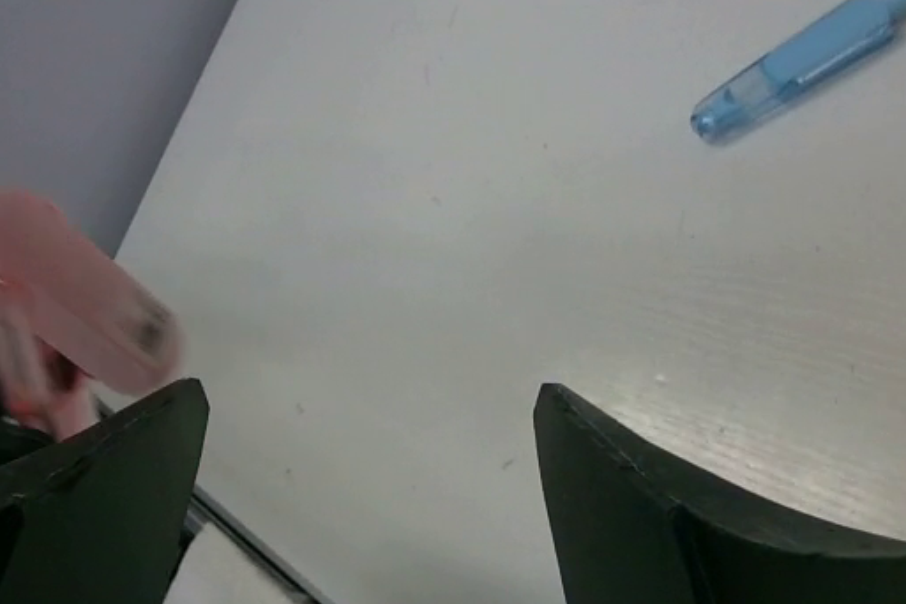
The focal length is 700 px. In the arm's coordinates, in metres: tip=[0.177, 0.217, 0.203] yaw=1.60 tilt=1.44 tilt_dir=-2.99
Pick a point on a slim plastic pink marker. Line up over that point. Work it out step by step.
Slim plastic pink marker: pixel (57, 315)
Spot straight below the gripper: (698, 535)
Gap right in the picture: about -0.028 m
Gap up in the picture: about 0.007 m
Picture right, in the arm's axes = (cos(yaw), sin(yaw)) = (cos(1.60), sin(1.60)) = (-0.029, 1.000)
Picture up, in the arm's axes = (-sin(yaw), cos(yaw)) = (-1.000, -0.029)
Move = gap right * picture right + gap up * picture up = -0.028 * (-0.029, 1.000) + 0.007 * (-1.000, -0.029) = (-0.006, -0.028) m
New position = tip + move = (0.177, 0.217) + (-0.006, -0.028) = (0.171, 0.189) m
Length of the move = sqrt((-0.006)^2 + (-0.028)^2) = 0.029 m
Lined up before moving (within 0.02 m)? 0.029 >= 0.02, so no
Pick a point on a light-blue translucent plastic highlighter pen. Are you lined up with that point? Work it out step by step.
Light-blue translucent plastic highlighter pen: pixel (855, 29)
Spot straight below the gripper: (698, 535)
Gap right in the picture: about 0.111 m
Gap up in the picture: about 0.186 m
Picture right, in the arm's axes = (cos(yaw), sin(yaw)) = (cos(1.60), sin(1.60)) = (-0.029, 1.000)
Picture up, in the arm's axes = (-sin(yaw), cos(yaw)) = (-1.000, -0.029)
Move = gap right * picture right + gap up * picture up = 0.111 * (-0.029, 1.000) + 0.186 * (-1.000, -0.029) = (-0.189, 0.106) m
New position = tip + move = (0.177, 0.217) + (-0.189, 0.106) = (-0.012, 0.323) m
Length of the move = sqrt((-0.189)^2 + 0.106^2) = 0.217 m
Lined up (within 0.02 m)? 0.217 >= 0.02, so no
